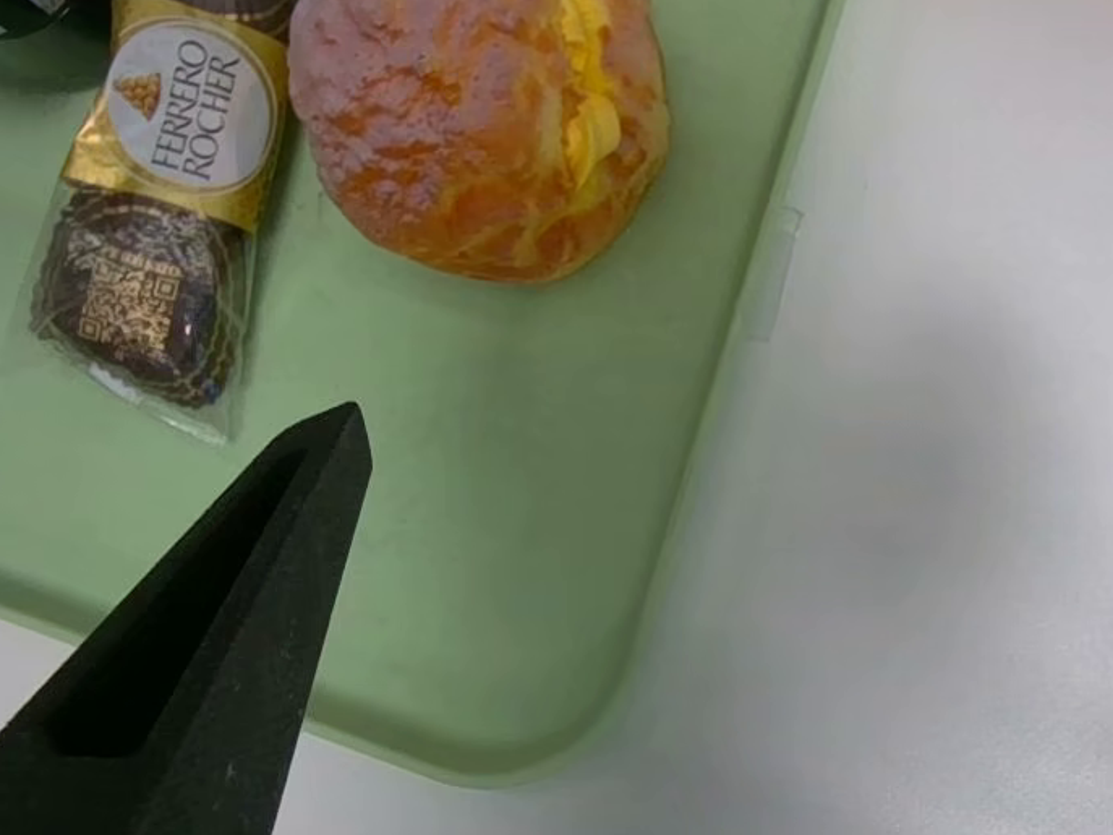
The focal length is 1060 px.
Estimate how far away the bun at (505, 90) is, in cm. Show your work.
Real size ~ 7.3 cm
Edge pixels: (290, 90), (665, 90)
Size in pixels = 665 - 290 = 375 px
Depth = focal length * real size / size in pixels = 1060 * 7.3 / 375 = 20.6 cm
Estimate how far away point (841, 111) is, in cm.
23.8
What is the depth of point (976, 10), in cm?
23.6
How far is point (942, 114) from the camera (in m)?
0.234
